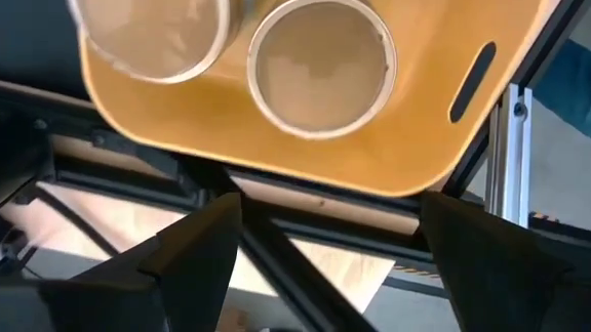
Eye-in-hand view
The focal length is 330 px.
Is the tan-lidded jar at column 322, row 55 narrow enough for a parallel gripper with a 0.04 metres stroke?
Answer:
no
State whether the tan-lidded jar lies to the right or left of the yellow tray at column 452, row 7 as seen in the image.
Answer:
left
The tan-lidded jar is the goal; which way does the yellow tray at column 452, row 7 move relative to the camera: farther or closer?
Answer:
closer
